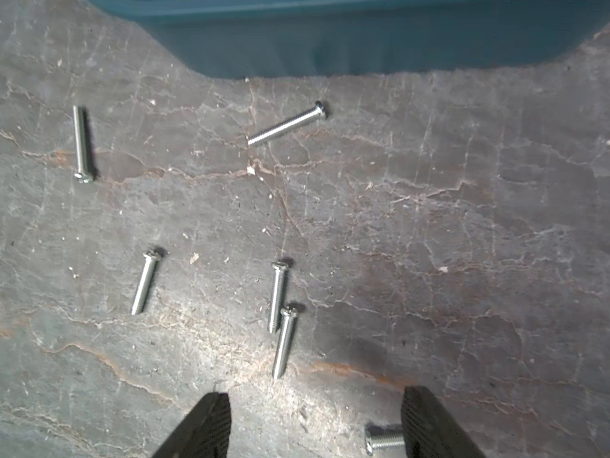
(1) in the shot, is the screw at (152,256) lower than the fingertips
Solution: no
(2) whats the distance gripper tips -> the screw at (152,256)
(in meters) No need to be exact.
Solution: 0.12
